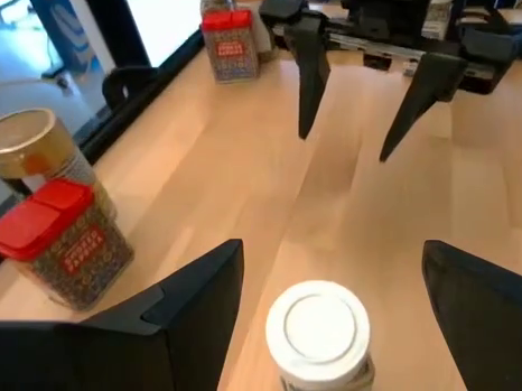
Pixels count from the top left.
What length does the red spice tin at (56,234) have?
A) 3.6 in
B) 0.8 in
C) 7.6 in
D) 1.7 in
A
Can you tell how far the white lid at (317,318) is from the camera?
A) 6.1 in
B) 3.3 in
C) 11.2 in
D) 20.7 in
A
